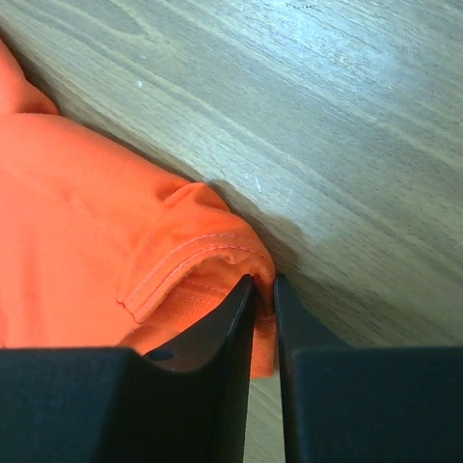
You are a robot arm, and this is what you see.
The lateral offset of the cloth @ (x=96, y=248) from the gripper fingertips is 8 centimeters left.
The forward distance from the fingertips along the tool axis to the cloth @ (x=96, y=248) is 3 centimeters.
